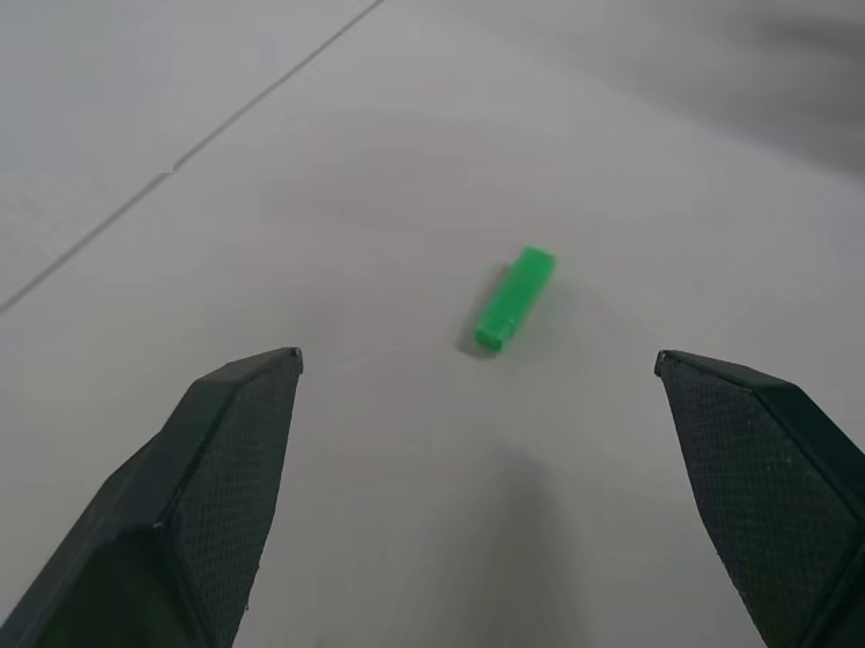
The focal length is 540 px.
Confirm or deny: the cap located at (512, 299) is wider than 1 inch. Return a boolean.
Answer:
false
